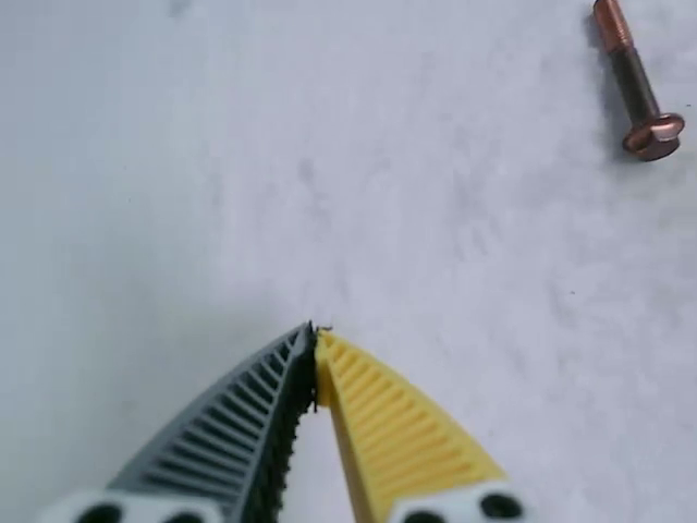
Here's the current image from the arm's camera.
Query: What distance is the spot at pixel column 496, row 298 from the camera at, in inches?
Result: It's about 7.1 in away.
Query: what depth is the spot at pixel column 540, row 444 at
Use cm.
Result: 16.3 cm, roughly.
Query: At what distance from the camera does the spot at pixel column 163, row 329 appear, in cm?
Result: About 20.4 cm from the camera.
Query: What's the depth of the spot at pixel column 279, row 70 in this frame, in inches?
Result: Depth: 9.0 in.
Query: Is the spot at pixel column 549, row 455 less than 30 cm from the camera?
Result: Yep
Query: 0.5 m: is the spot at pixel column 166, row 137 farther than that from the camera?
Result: Nope
